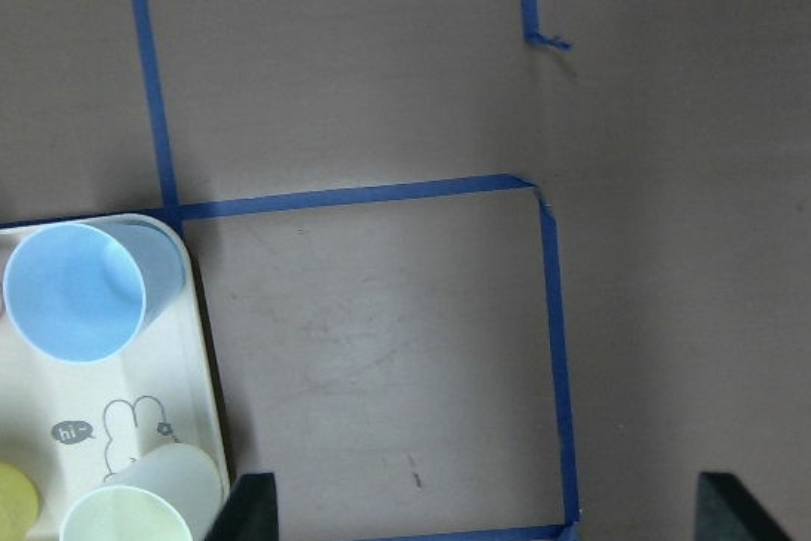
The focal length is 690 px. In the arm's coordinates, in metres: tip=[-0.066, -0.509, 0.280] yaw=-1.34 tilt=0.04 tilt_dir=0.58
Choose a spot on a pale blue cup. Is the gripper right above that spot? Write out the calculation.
Pale blue cup: at (88, 285)
Going straight down, the gripper lands at: (468, 293)
Gap right in the picture ≈ -0.238 m
Gap up in the picture ≈ 0.014 m
Picture right, in the arm's axes = (cos(yaw), sin(yaw)) = (cos(-1.34), sin(-1.34)) = (0.229, -0.973)
Picture up, in the arm's axes = (-sin(yaw), cos(yaw)) = (0.973, 0.229)
Move = gap right × picture right + gap up × picture up = -0.238 × (0.229, -0.973) + 0.014 × (0.973, 0.229) = (-0.041, 0.235) m
Goal = tip + move = (-0.066, -0.509) + (-0.041, 0.235) = (-0.107, -0.274) m
Distance to move = √((-0.041)² + 0.235²) = 0.239 m
Lined up (within 0.02 m)? 0.239 ≥ 0.02, so no
